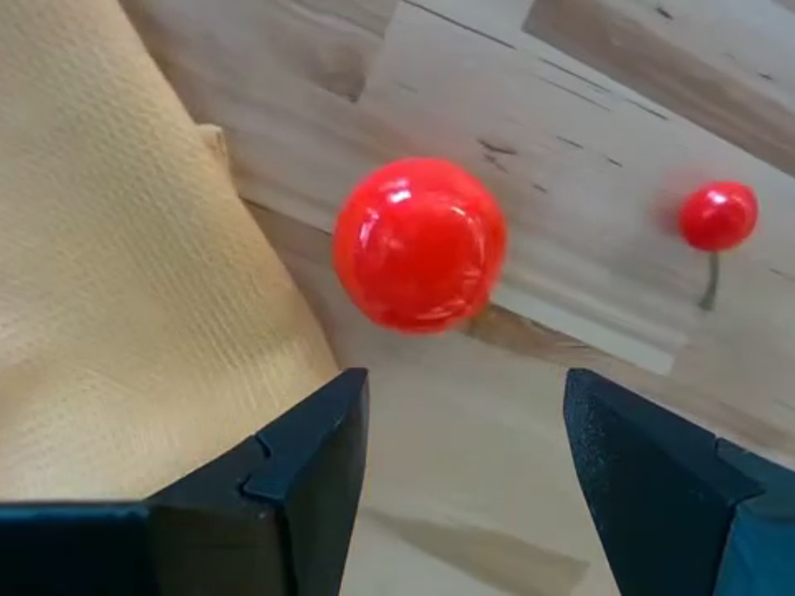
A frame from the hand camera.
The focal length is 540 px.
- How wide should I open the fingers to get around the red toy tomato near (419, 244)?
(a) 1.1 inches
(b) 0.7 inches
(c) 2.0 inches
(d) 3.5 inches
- c
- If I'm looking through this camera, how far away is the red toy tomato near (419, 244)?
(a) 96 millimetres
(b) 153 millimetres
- b
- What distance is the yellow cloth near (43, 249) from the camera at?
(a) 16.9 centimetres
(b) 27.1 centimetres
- a
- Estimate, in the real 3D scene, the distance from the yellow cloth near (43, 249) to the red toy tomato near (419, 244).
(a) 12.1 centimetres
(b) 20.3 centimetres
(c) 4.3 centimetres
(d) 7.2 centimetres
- a
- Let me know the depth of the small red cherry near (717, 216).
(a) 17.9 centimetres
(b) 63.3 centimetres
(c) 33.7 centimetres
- a
